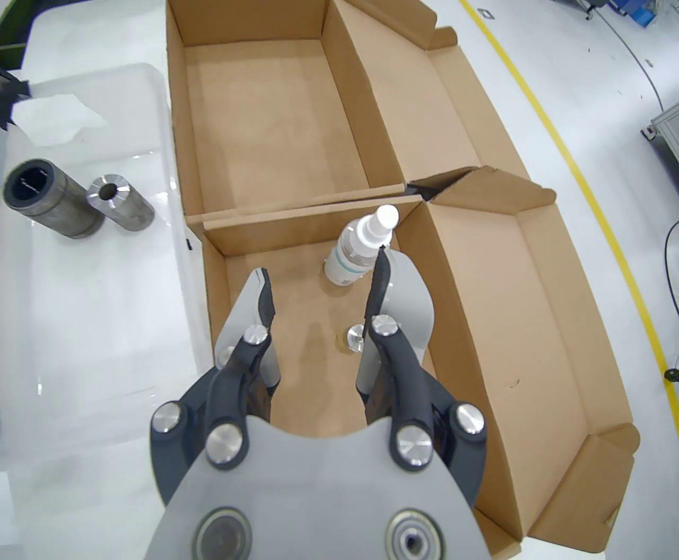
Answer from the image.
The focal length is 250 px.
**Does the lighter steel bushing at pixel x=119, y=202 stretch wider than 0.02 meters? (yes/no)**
yes

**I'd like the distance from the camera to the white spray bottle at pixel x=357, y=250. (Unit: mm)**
About 191 millimeters.

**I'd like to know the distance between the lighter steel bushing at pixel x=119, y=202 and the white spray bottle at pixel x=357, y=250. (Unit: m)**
They're about 0.224 meters apart.

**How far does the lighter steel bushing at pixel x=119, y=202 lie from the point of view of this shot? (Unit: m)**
Around 0.227 meters.

